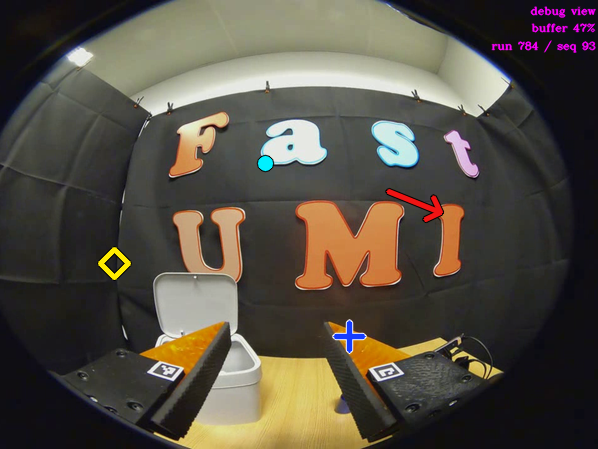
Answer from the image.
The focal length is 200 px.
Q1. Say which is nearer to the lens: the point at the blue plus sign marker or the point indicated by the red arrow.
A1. the point at the blue plus sign marker

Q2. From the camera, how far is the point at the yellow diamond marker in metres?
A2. about 0.607 metres

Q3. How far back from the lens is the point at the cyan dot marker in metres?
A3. about 0.750 metres

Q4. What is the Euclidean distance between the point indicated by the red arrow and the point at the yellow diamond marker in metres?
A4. about 1.445 metres

